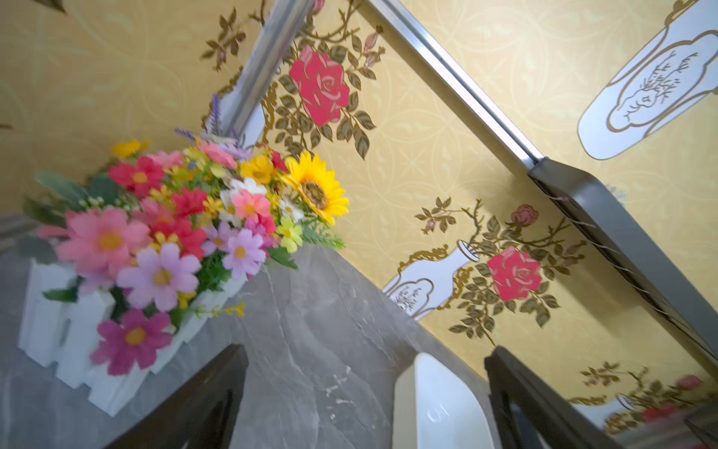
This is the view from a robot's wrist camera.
Query: How far would I have to move to get from point (x=432, y=34) to point (x=387, y=347) in a straight line? Give it in centimeters.
Result: I'd say 53.5 centimetres.
Query: Between point (x=260, y=190) and point (x=622, y=332), how far is it? Give it in centimeters.
Result: ~80.5 centimetres
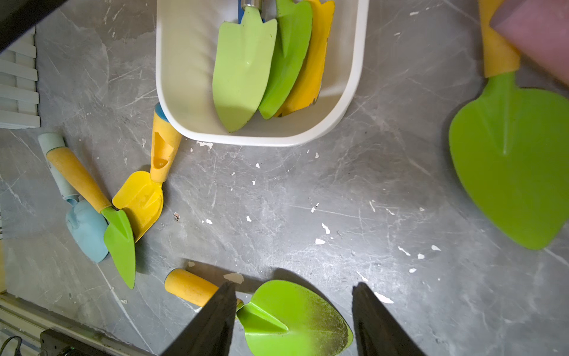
Query: How far would I have to move to get from point (x=486, y=125) to point (x=163, y=73) in a straight line? Give it in centimeters.
Result: I'd say 25.6 centimetres.
Query: Between point (x=106, y=223) and point (x=467, y=313), how far is it? Give it in centimeters.
Result: ~44.0 centimetres
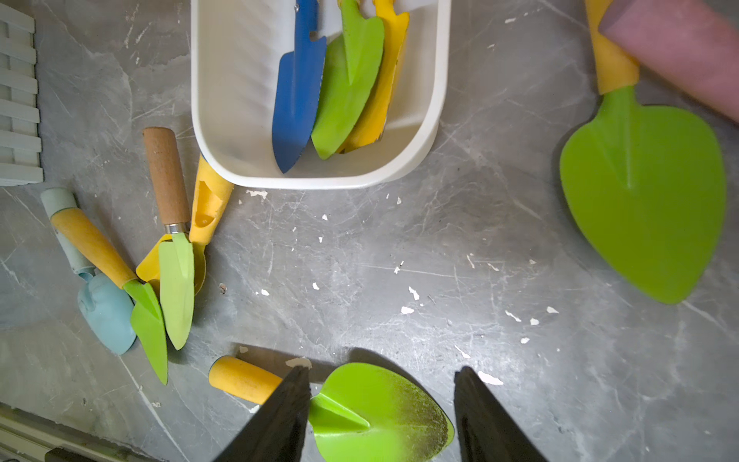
Query: How far would I have to move to get from point (x=616, y=423) to point (x=300, y=79) in a straight line? Give it in centimeters.
Result: I'd say 30.4 centimetres.
Query: Between point (x=295, y=300) and point (x=147, y=92), how far is it? Give it in centimeters.
Result: ~26.6 centimetres
